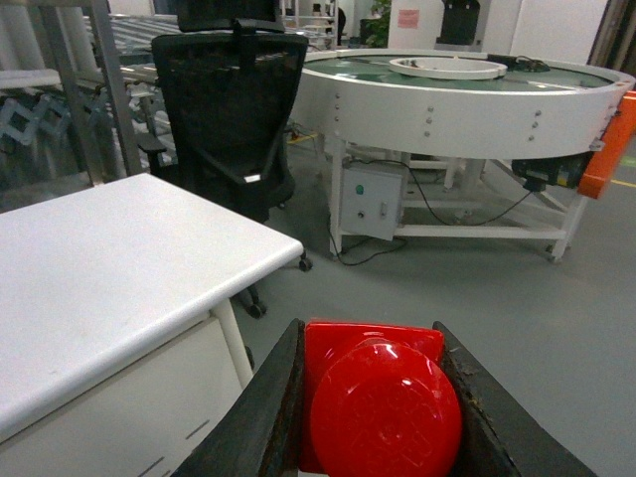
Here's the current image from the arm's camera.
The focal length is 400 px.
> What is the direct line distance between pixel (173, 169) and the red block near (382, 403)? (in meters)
1.443 meters.
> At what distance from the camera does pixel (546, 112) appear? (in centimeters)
145.5 centimeters.
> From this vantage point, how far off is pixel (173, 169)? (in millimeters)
1377 millimeters.
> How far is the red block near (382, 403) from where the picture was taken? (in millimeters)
68 millimeters.
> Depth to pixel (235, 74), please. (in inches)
47.5 inches.
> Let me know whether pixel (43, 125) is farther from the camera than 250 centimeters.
No.
